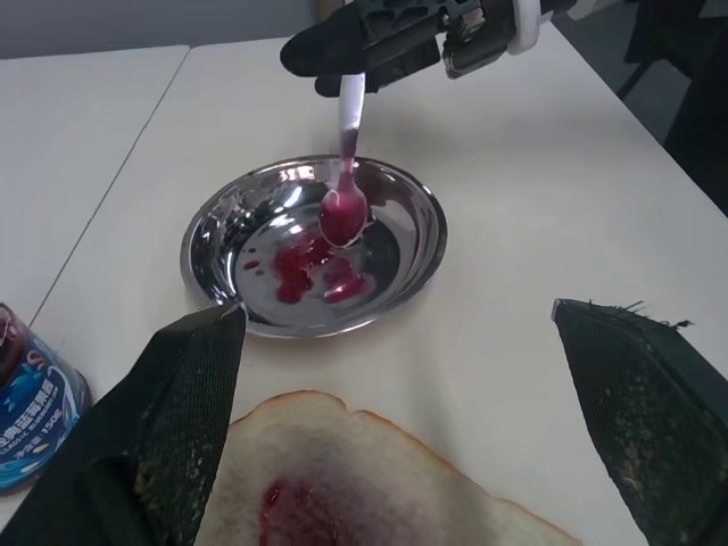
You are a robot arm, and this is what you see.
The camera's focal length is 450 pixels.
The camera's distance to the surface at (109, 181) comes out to 0.33 m.
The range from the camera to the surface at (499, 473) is 0.17 m.
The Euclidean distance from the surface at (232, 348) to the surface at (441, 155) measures 0.26 m.
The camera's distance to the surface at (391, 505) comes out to 0.16 m.
